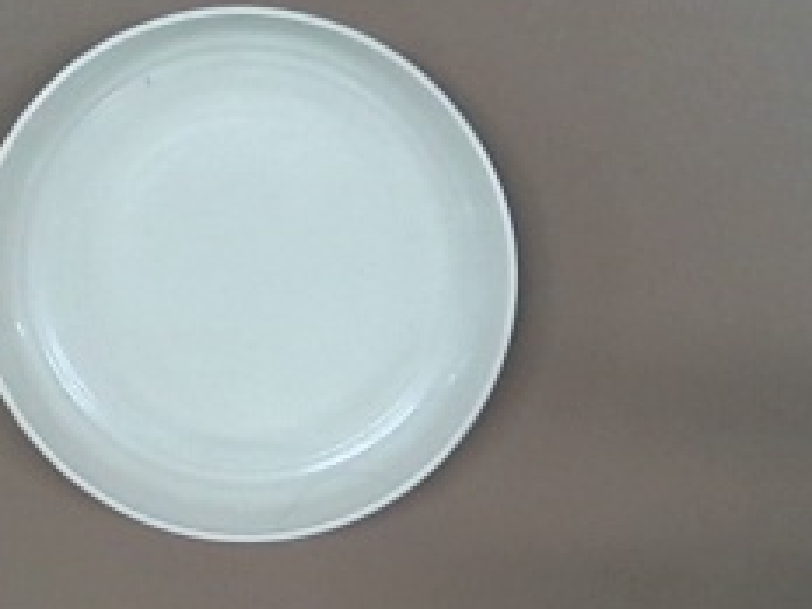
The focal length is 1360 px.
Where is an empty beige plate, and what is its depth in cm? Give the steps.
Position in the image: (243, 271)
Endpoints: (245, 8), (245, 540)
Size in the image = 540 − 8 = 532 px
Real size ≈ 19.9 cm
Distance from the camera = focal length × real size ÷ size in the image = 1360 × 19.9 ÷ 532 = 50.9 cm
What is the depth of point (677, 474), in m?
0.54
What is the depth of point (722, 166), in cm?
50.7
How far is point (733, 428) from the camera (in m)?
0.53
